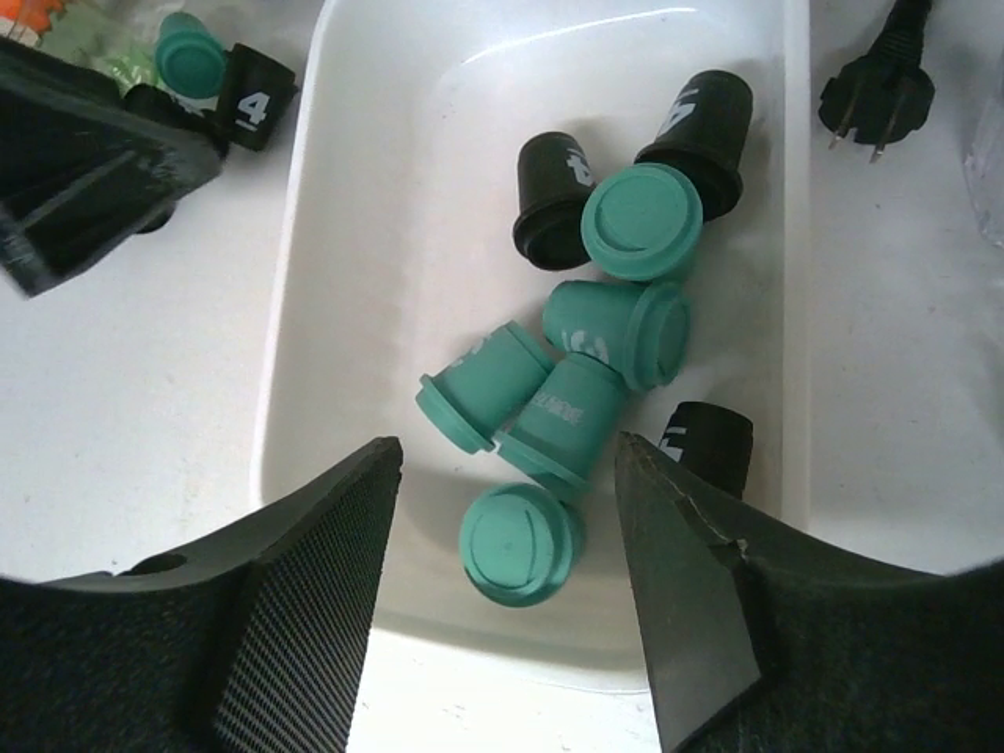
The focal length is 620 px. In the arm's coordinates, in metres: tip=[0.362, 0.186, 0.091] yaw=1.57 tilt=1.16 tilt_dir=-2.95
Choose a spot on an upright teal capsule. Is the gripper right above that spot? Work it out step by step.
Upright teal capsule: at (521, 542)
Spot straight below the gripper: (548, 471)
Error right in the image ≈ -0.006 m
Error up in the image ≈ -0.021 m
Image right, in the arm's axes = (cos(yaw), sin(yaw)) = (cos(1.57), sin(1.57)) = (0.001, 1.000)
Image up, in the arm's axes = (-sin(yaw), cos(yaw)) = (-1.000, 0.001)
Move = error right × image right + error up × image up = -0.006 × (0.001, 1.000) + (-0.021) × (-1.000, 0.001) = (0.021, -0.006) m
New position = tip + move = (0.362, 0.186) + (0.021, -0.006) = (0.383, 0.180) m
Length of the move = √(0.021² + (-0.006)²) = 0.022 m
Lined up (within 0.02 m)? 0.022 ≥ 0.02, so no
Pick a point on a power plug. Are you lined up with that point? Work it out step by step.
Power plug: at (877, 87)
Spot straight below the gripper: (548, 471)
Error right in the image ≈ 0.103 m
Error up in the image ≈ 0.110 m
Image right, in the arm's axes = (cos(yaw), sin(yaw)) = (cos(1.57), sin(1.57)) = (0.001, 1.000)
Image up, in the arm's axes = (-sin(yaw), cos(yaw)) = (-1.000, 0.001)
Move = error right × image right + error up × image up = 0.103 × (0.001, 1.000) + 0.110 × (-1.000, 0.001) = (-0.110, 0.103) m
New position = tip + move = (0.362, 0.186) + (-0.110, 0.103) = (0.252, 0.289) m
Length of the move = √((-0.110)² + 0.103²) = 0.151 m
Lined up (within 0.02 m)? 0.151 ≥ 0.02, so no
